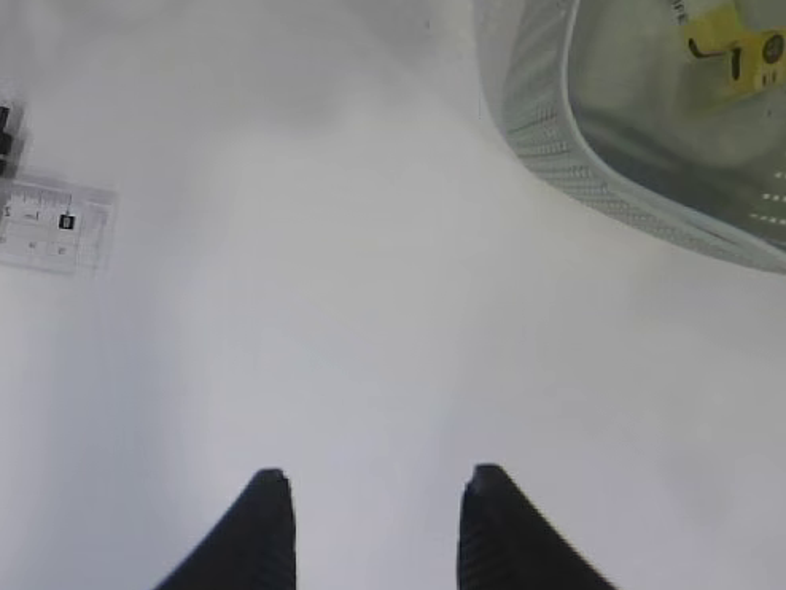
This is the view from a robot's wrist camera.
What's the distance from the claw tips to the ruler at pixel 31,221 in inches?
About 8.6in
